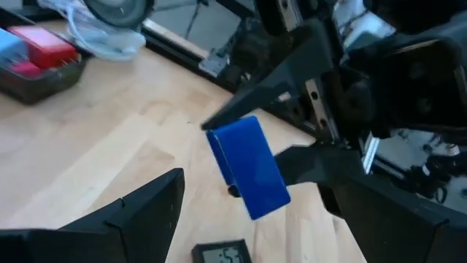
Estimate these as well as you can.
up-down alignment to the blue block located at (244, 156), tool frame (centimeters)	up: 0.8
the blue block located at (244, 156) camera depth (centimeters)	11.1
